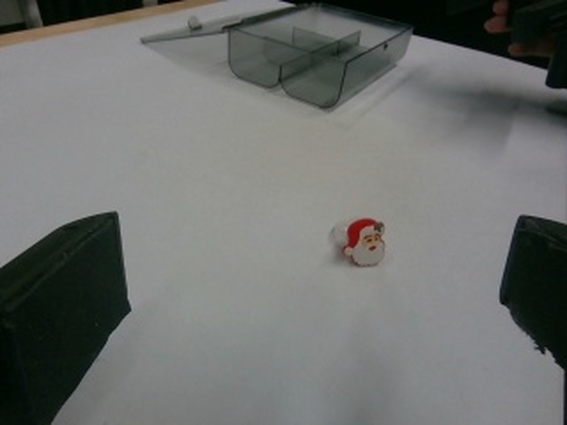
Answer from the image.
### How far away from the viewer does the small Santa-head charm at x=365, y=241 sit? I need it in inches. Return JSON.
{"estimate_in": 7.8}

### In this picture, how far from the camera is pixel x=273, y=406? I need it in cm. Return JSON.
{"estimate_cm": 14.5}

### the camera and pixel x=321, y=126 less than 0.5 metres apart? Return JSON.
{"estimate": true}

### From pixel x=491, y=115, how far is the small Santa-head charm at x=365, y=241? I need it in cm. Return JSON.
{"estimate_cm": 26.7}

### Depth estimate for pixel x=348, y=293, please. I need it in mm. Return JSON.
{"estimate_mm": 191}

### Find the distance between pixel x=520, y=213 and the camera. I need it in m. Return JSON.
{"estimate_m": 0.260}

